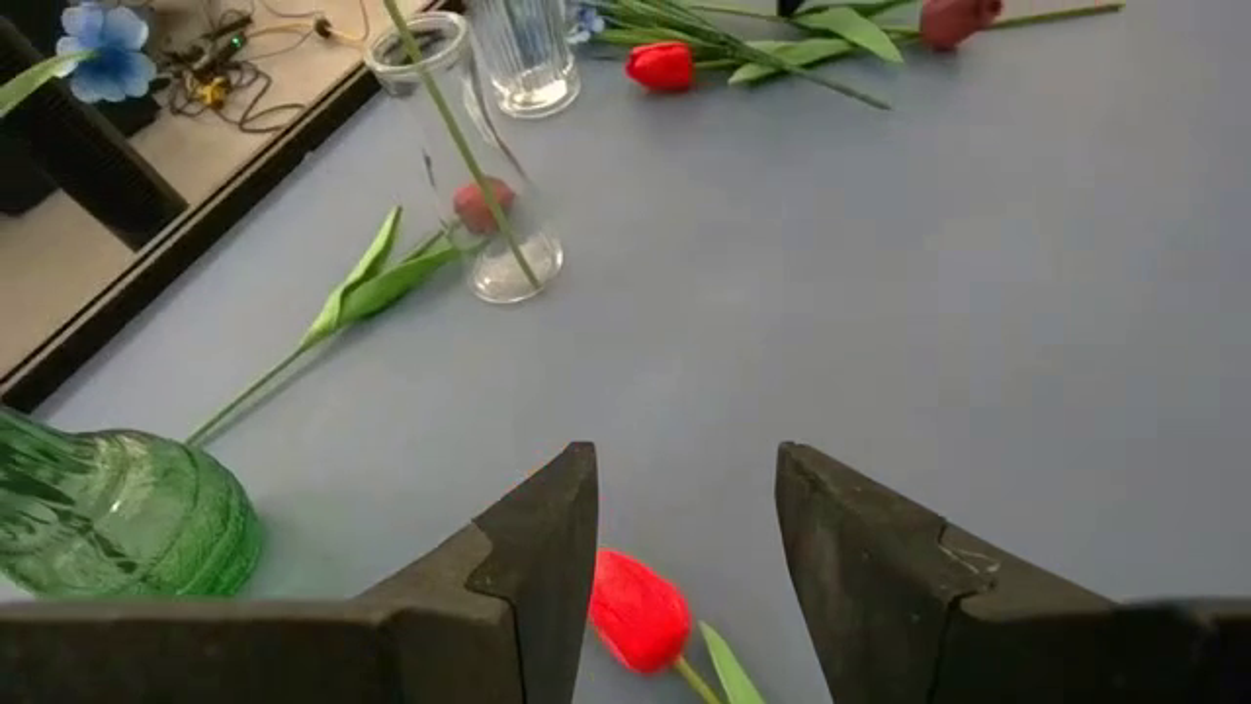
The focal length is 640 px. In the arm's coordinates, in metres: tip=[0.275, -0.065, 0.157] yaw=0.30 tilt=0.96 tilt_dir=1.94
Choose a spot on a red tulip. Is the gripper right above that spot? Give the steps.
Red tulip: at (630, 607)
Where the gripper would land: (705, 645)
Offset right in the image ≈ -0.026 m
Offset up in the image ≈ 0.011 m
Image right, in the arm's axes = (cos(yaw), sin(yaw)) = (cos(0.30), sin(0.30)) = (0.955, 0.296)
Image up, in the arm's axes = (-sin(yaw), cos(yaw)) = (-0.296, 0.955)
Move = offset right · image right + offset up · image up = -0.026 · (0.955, 0.296) + 0.011 · (-0.296, 0.955) = (-0.028, 0.003) m
Target = tip + move = (0.275, -0.065) + (-0.028, 0.003) = (0.247, -0.062) m
Length of the move = √((-0.028)² + 0.003²) = 0.028 m
Lined up (within 0.02 m)? 0.028 ≥ 0.02, so no
